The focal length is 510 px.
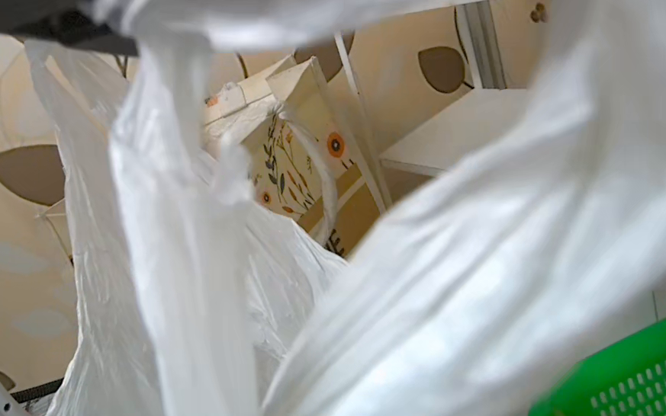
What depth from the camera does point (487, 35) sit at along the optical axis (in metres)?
0.831

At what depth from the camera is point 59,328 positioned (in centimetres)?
69.8

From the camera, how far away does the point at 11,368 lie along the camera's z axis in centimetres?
68.5

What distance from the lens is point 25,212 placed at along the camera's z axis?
2.087 feet

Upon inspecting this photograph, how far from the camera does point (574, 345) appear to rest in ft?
0.208

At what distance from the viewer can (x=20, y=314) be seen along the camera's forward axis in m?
0.670
